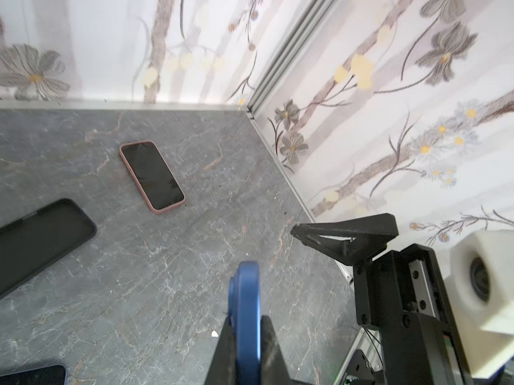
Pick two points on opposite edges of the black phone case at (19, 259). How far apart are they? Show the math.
Actual span ≈ 7.6 cm
Endpoints: (3, 226), (29, 278)
Apparent span = √((29 − 3)² + (278 − 226)²) = 58 px
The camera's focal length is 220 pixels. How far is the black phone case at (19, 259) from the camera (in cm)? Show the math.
Depth = focal length × actual span / apparent span = 220 × 7.6 / 58 = 28.8 cm
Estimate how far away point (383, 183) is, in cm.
62.4
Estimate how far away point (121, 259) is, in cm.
36.4
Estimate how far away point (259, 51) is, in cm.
66.0
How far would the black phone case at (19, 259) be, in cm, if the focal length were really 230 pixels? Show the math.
Depth = focal length × actual span / apparent span = 230 × 7.6 / 58 = 30.1 cm
